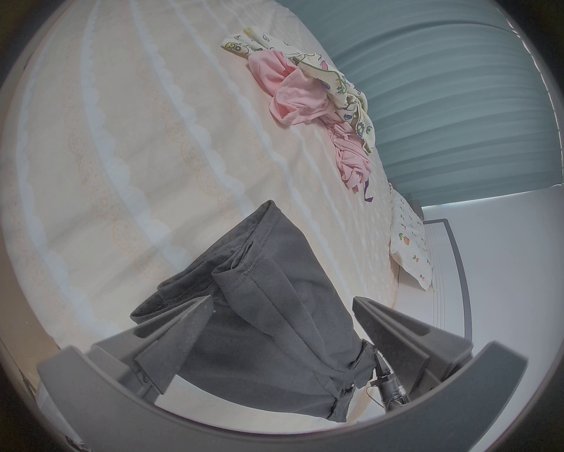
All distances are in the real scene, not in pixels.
- How far from point (222, 233) is point (374, 229)?
- That's roughly 52.0 centimetres.
- How far from point (388, 207) is point (170, 289)?
- That's roughly 98.7 centimetres.
- How far from point (379, 116) is point (298, 220)?
- That's roughly 149.8 centimetres.
- Camera distance of point (170, 289)?
- About 8.5 centimetres.
- what depth is point (298, 220) at
- I'd estimate 20.5 centimetres.
- What's the distance to point (189, 240) from the camera position?
- I'd estimate 10.9 centimetres.
- is point (388, 207) further away than 40 centimetres from cam
- Yep
- Can you tell how far point (379, 116) is from the camera?
- I'd estimate 100.8 centimetres.
